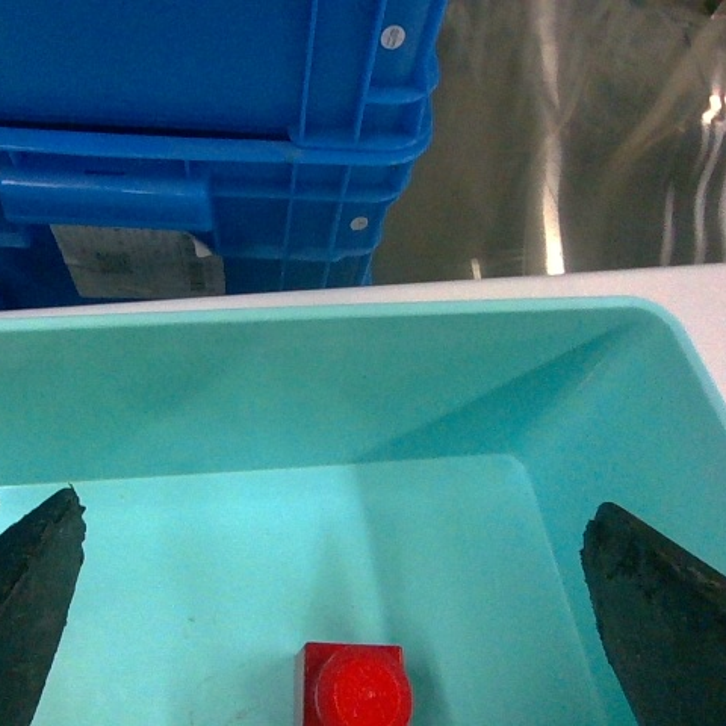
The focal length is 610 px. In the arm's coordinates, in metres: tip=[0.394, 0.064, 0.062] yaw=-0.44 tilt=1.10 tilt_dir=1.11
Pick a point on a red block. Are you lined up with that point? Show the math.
Red block: at (357, 685)
Spot straight below the gripper: (290, 651)
Offset right in the image ~ 0.015 m
Offset up in the image ~ -0.017 m
Image right, in the arm's axes = (cos(yaw), sin(yaw)) = (cos(-0.44), sin(-0.44)) = (0.905, -0.426)
Image up, in the arm's axes = (-sin(yaw), cos(yaw)) = (0.426, 0.905)
Move = offset right * image right + offset up * image up = 0.015 * (0.905, -0.426) + (-0.017) * (0.426, 0.905) = (0.006, -0.022) m
Goal = tip + move = (0.394, 0.064) + (0.006, -0.022) = (0.400, 0.042) m
Length of the move = sqrt(0.006**2 + (-0.022)**2) = 0.023 m
Lined up (within 0.02 m)? 0.023 >= 0.02, so no
